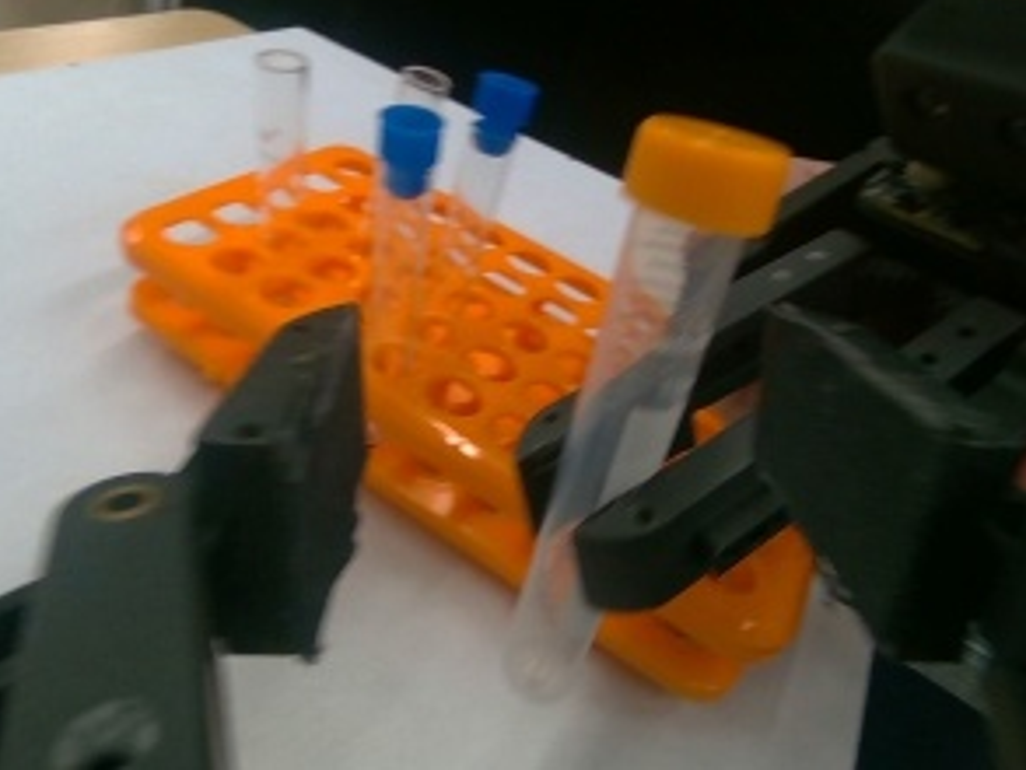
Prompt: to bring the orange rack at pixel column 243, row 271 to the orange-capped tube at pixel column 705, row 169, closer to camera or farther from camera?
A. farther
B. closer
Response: B. closer

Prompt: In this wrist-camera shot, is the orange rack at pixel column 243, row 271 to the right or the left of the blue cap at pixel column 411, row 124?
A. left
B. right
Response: A. left

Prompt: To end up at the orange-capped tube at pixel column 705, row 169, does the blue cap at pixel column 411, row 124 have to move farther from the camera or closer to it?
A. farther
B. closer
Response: B. closer

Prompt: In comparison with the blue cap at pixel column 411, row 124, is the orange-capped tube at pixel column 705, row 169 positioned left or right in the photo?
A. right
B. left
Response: A. right

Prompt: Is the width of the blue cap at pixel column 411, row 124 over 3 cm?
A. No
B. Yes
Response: A. No

